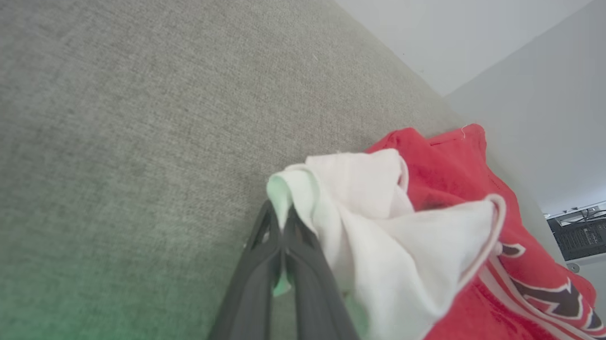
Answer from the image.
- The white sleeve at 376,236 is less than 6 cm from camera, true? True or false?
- False
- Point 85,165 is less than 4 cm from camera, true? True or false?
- False
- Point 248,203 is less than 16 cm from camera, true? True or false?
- True
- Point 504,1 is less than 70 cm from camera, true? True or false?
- True
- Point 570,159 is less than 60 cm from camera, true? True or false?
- False
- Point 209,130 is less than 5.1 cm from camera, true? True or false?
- False
